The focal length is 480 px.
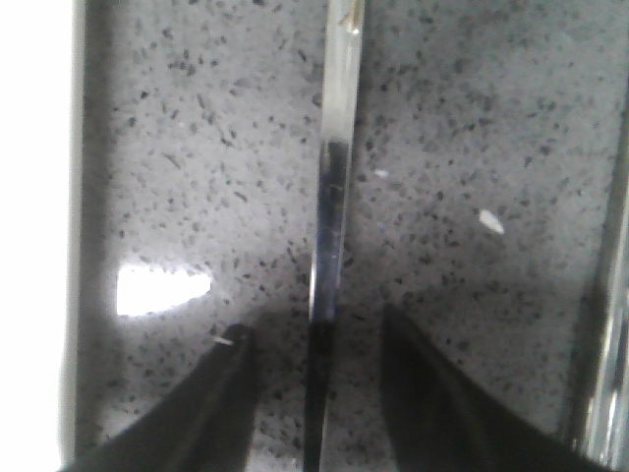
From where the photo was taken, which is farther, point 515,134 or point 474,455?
point 515,134

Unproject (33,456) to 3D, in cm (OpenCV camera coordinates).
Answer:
(-7.0, 5.8, 12.2)

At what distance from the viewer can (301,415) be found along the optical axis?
4.96 inches

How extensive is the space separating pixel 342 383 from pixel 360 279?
0.028m

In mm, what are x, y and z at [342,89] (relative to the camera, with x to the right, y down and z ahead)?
(8, -33, 119)

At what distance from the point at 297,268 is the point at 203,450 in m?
0.058

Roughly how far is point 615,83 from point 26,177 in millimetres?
145

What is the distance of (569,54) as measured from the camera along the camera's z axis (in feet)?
0.394

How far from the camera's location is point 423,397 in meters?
0.083

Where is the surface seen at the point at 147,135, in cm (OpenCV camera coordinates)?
(-4.0, -2.2, 11.8)

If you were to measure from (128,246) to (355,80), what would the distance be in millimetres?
69

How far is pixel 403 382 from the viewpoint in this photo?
95mm

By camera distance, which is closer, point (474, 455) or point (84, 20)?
point (474, 455)

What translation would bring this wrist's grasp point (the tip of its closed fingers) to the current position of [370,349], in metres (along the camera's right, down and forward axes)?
(0.012, 0.000, 0.009)

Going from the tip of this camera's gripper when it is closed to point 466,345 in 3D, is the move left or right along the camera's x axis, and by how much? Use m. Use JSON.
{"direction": "right", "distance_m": 0.037}

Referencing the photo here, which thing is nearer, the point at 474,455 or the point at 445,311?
the point at 474,455

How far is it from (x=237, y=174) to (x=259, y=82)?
0.023 meters

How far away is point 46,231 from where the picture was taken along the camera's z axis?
0.115 meters

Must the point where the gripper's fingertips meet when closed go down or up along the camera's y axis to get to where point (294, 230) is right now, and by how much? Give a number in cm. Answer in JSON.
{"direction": "up", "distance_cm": 3.0}

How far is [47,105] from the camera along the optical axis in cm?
11.3

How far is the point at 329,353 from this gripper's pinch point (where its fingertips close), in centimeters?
0.8

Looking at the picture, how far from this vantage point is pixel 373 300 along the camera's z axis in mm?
124

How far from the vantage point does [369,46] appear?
118mm

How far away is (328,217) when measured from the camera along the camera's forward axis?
12.1 cm

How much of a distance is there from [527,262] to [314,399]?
0.065 m
